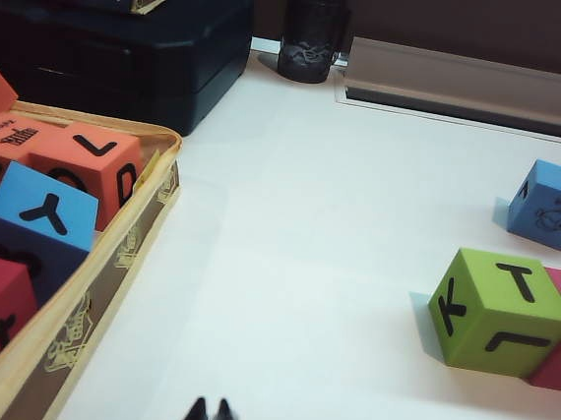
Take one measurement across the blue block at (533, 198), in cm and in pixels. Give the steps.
Real size ≈ 6.4 cm
Endpoints: (533, 164), (533, 240)
Size in the image = 240 − 164 = 76 px
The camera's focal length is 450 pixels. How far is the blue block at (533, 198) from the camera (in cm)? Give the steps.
Depth = focal length × real size / size in the image = 450 × 6.4 / 76 = 37.9 cm
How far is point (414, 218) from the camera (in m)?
0.385
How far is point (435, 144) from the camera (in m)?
0.513
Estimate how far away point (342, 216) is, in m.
0.373
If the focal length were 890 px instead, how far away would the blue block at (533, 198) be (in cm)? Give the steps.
Depth = focal length × real size / size in the image = 890 × 6.4 / 76 = 74.9 cm
